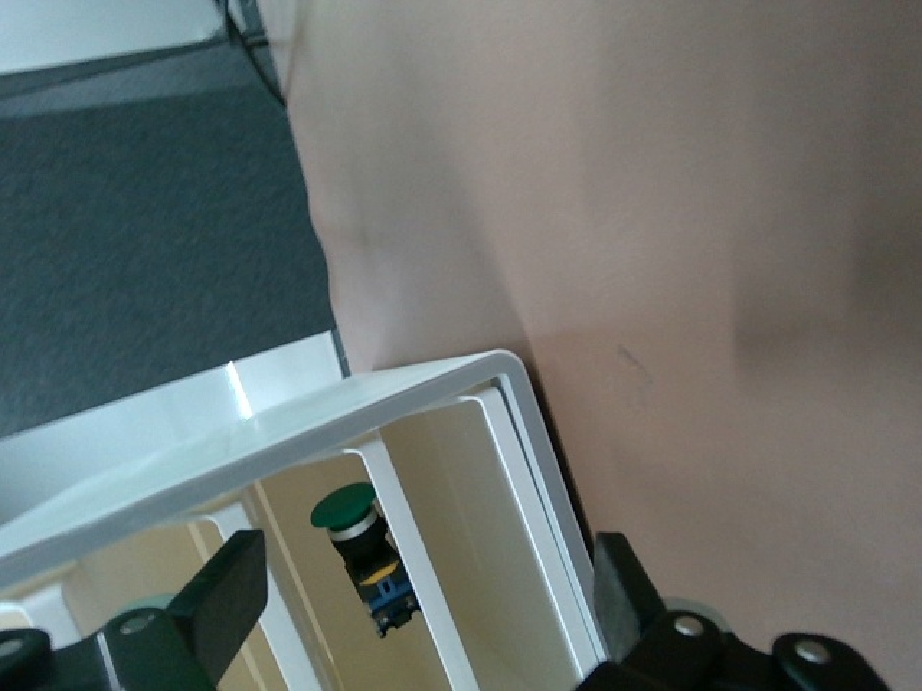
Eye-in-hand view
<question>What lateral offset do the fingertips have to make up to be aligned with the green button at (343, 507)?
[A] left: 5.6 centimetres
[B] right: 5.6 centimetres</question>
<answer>[A] left: 5.6 centimetres</answer>
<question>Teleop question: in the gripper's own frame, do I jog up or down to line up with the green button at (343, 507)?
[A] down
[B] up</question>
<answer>[A] down</answer>
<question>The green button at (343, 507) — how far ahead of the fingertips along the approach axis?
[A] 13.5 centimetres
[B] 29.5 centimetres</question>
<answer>[A] 13.5 centimetres</answer>
